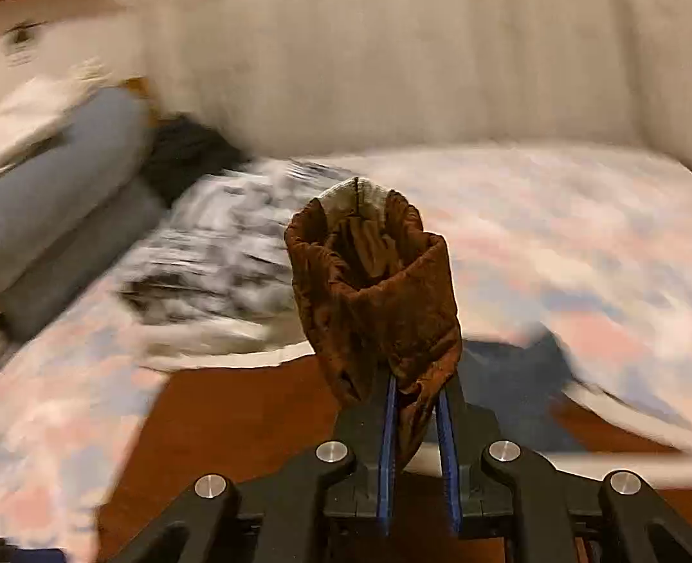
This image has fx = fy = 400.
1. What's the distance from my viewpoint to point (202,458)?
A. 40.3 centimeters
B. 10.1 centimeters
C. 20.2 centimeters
A. 40.3 centimeters
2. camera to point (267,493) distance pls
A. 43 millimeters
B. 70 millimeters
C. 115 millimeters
B. 70 millimeters
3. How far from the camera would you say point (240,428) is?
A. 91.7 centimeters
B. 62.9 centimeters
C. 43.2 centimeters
C. 43.2 centimeters
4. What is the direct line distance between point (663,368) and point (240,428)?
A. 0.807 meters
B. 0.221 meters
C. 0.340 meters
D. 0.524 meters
D. 0.524 meters
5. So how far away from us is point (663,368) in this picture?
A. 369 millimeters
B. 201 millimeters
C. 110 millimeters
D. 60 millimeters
A. 369 millimeters
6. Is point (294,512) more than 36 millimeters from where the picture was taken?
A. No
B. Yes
B. Yes
